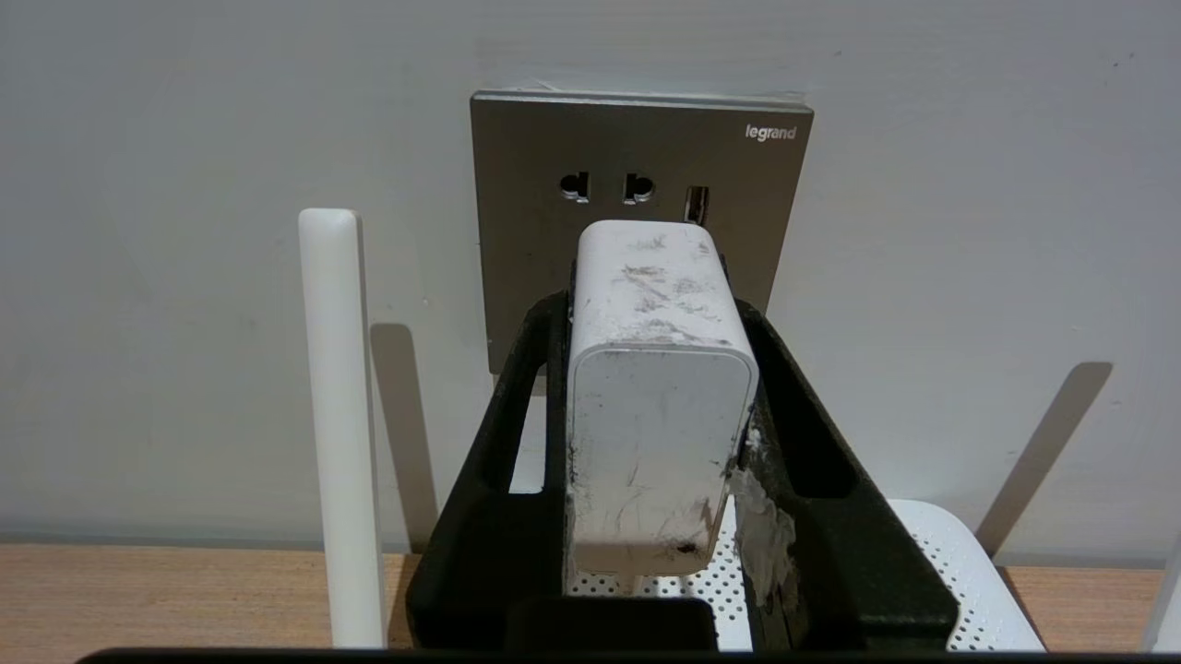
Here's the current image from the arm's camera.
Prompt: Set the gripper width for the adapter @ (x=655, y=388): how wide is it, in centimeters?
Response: Just about 3.0 centimeters.

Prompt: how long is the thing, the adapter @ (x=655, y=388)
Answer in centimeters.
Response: 7.1 centimeters end to end.

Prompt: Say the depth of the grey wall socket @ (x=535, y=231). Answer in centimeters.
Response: It's roughly 16.4 centimeters from the lens.

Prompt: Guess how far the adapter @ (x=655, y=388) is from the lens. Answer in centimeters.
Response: 9.5 centimeters, roughly.

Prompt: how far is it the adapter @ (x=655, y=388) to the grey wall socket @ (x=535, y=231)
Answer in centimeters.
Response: Roughly 8.2 centimeters in a straight line.

